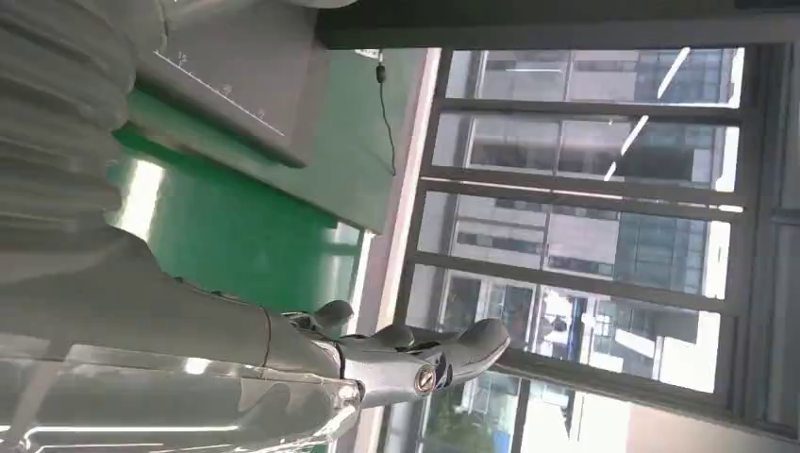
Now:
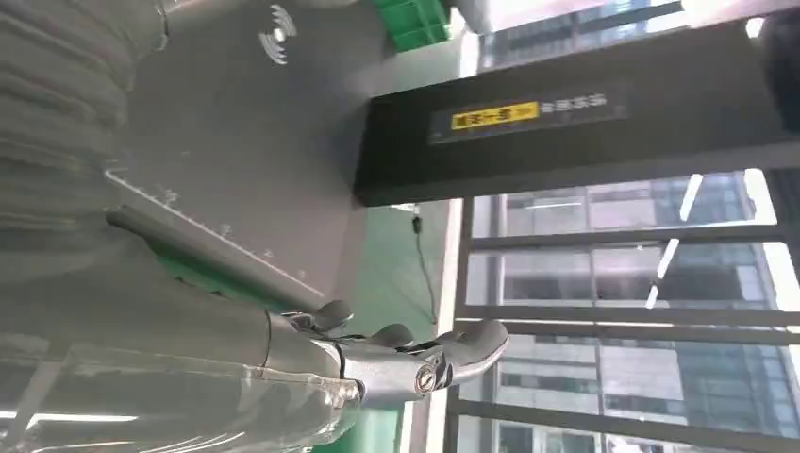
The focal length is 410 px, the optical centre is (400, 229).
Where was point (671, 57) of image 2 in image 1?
out of view
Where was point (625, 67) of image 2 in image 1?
out of view
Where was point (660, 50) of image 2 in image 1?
out of view
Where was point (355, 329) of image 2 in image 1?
[315, 173]
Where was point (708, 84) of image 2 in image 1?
out of view
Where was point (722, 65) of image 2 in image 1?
out of view
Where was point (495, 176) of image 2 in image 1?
[459, 27]
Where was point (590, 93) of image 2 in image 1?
out of view
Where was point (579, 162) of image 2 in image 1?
[543, 19]
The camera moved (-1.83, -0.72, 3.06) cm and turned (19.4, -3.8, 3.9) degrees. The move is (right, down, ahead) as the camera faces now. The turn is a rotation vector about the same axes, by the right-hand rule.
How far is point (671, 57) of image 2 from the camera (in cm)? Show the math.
Match in image 1: out of view, so can't triangulate
Estimated depth: about 37.6 cm
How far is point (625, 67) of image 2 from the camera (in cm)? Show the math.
Match in image 1: out of view, so can't triangulate
Estimated depth: about 39.2 cm
